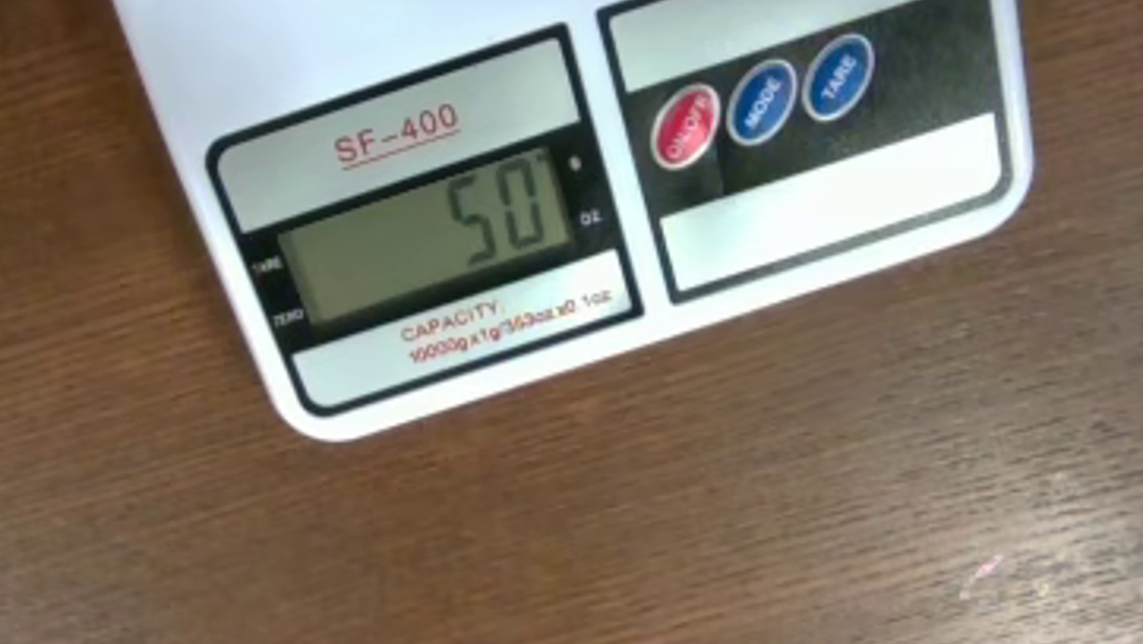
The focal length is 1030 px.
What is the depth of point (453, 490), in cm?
22.0
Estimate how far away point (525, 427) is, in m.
0.217
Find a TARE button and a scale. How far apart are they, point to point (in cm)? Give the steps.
TARE button: at (765, 96), depth ≈ 18.5 cm
Scale: at (582, 64), depth ≈ 18.1 cm
Gap across the image ≈ 3.4 cm
Depth gap = 18.5 - 18.1 = 0.4 cm
Distance = sqrt(gap across the image^2 + depth gap^2) = sqrt(3.4^2 + 0.4^2) = 3.4 cm
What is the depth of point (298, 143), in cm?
18.3
